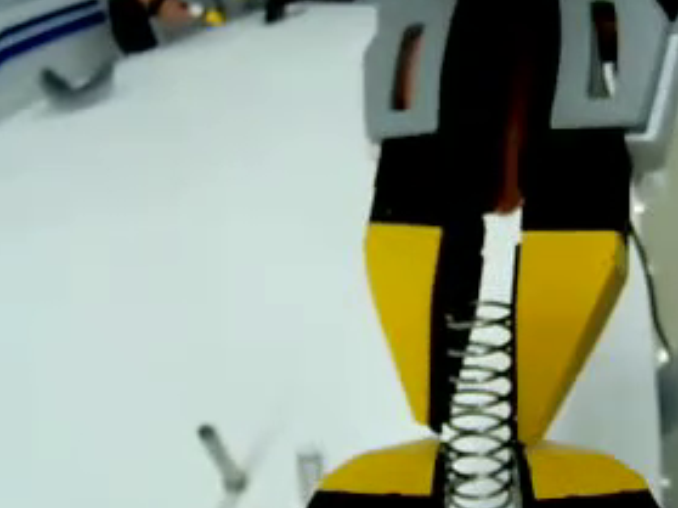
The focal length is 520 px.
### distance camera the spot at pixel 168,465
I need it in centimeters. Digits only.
31.1

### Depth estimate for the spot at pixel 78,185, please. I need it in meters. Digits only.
0.641

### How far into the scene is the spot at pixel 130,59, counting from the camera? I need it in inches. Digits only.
48.0

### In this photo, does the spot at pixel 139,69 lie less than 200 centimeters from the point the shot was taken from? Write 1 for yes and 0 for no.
1

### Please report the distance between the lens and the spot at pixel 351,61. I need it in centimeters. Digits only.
102.2

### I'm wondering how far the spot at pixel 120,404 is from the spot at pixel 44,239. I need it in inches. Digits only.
11.4

